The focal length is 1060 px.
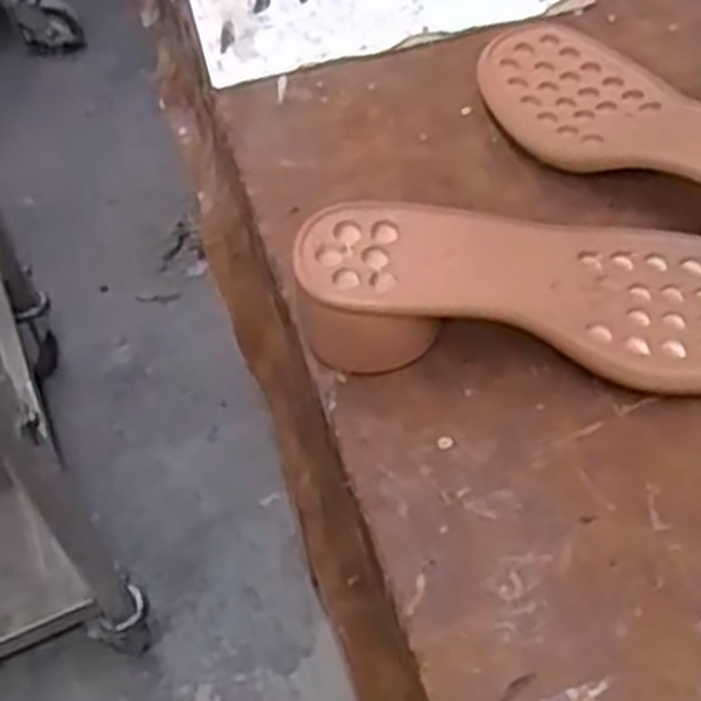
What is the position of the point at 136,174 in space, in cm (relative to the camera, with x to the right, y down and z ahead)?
(-29.7, -24.9, 150.4)

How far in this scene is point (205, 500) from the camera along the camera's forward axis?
1.229 meters

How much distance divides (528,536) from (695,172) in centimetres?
18.1

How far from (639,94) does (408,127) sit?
125 mm

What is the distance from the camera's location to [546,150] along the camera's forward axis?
542mm

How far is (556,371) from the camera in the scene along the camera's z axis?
47.4 cm

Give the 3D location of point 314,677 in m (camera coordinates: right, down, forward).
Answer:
(-0.034, 0.328, 1.102)

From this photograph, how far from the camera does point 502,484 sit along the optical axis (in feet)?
1.458

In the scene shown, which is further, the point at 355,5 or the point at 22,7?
the point at 22,7

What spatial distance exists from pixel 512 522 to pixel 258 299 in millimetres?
224

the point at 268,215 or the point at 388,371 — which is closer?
the point at 388,371

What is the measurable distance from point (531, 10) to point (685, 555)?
13.66 inches

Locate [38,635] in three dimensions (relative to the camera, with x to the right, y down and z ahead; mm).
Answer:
(-283, 260, 1021)

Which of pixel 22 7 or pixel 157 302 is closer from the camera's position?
pixel 157 302

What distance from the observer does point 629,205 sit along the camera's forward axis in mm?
521

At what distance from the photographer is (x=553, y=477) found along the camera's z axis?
17.50 inches

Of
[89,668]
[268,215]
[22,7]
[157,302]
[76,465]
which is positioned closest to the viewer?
[268,215]

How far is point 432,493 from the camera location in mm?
444

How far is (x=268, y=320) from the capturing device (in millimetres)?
589

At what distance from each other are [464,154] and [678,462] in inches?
8.14

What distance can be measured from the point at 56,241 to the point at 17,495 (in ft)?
1.713

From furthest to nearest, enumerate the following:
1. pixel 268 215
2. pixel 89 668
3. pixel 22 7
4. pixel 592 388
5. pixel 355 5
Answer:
pixel 22 7 > pixel 89 668 > pixel 355 5 > pixel 268 215 > pixel 592 388

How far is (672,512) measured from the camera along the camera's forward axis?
0.430 metres
